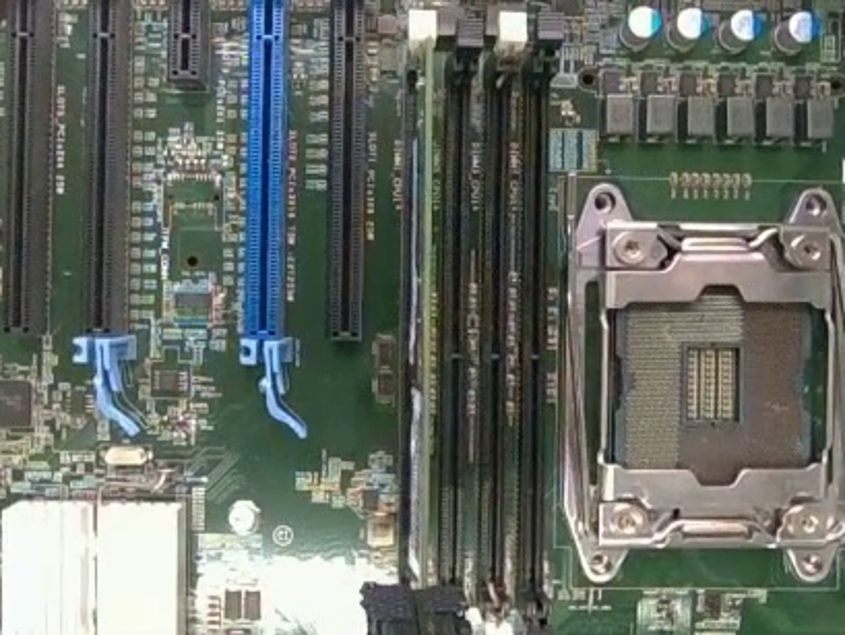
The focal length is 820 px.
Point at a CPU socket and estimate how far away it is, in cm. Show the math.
Location: (715, 414)
Opposite edges: (720, 224), (720, 547)
Apparent span = 547 − 224 = 323 px
Real span ≈ 8.3 cm
Distance = focal length × real span ÷ apparent span = 820 × 8.3 ÷ 323 = 21.1 cm
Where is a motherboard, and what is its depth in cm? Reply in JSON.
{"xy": [339, 216], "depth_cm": 20.3}
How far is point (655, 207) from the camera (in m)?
0.214
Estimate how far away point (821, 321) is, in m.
0.212
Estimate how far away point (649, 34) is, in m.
0.206
